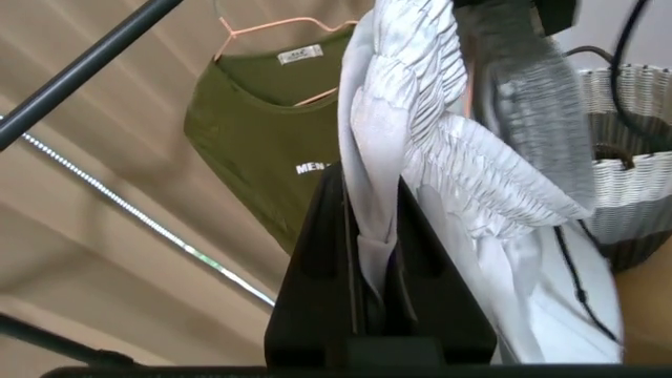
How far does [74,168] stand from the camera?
59.9cm

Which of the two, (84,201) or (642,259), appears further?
(642,259)

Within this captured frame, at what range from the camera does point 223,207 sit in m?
0.806

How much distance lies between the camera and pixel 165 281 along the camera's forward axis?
774 mm

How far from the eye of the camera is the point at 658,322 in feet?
2.764

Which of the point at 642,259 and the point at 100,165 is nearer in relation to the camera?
the point at 100,165

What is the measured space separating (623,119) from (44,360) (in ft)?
4.582

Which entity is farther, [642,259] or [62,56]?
[642,259]

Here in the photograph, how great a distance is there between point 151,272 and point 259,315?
1.047ft

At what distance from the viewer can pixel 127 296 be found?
72.8 cm

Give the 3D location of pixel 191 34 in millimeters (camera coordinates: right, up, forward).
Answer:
(-265, 298, 654)

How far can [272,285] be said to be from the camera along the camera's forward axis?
92.9cm

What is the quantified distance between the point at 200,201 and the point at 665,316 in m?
1.158

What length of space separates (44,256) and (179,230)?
23.0cm

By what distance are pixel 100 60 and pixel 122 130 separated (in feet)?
0.881

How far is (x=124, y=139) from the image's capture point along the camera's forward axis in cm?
63.3

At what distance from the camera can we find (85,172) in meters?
0.610

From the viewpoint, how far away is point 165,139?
686 millimetres

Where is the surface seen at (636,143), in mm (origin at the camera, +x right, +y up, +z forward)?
(779, 119, 860)

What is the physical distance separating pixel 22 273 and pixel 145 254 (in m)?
0.194

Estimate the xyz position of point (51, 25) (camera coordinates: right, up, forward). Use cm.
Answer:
(-43.8, 25.9, 54.0)
